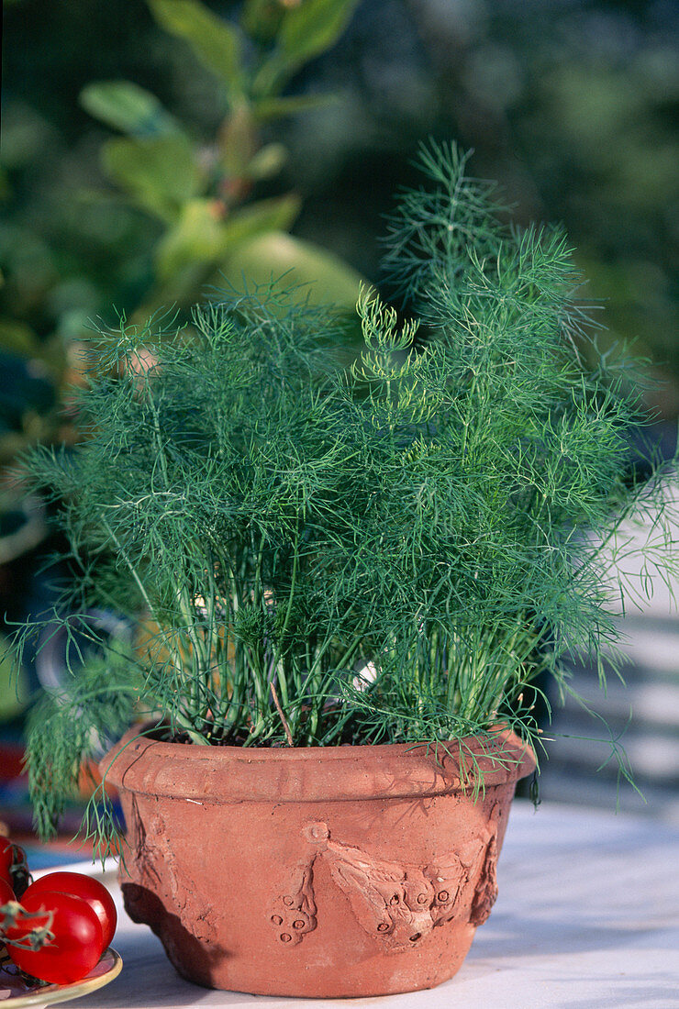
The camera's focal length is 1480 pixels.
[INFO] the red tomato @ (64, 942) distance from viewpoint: 80.0 centimeters
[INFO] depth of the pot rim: 82.9 centimeters
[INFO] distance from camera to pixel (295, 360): 94.7 centimeters
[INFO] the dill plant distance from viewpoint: 86.1 centimeters
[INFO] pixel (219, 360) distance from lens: 89.0 centimeters
